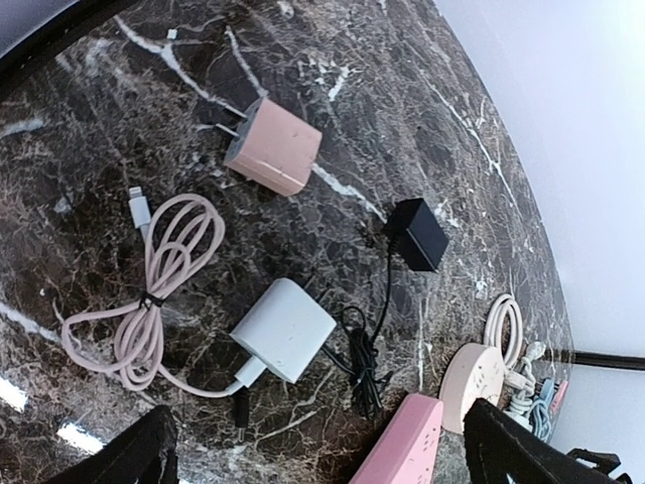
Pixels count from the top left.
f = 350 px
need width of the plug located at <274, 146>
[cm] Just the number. 4.8
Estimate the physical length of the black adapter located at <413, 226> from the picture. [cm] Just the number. 5.9
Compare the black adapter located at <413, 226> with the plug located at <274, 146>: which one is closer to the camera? plug
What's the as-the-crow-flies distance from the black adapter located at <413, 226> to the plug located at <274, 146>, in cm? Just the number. 12.1
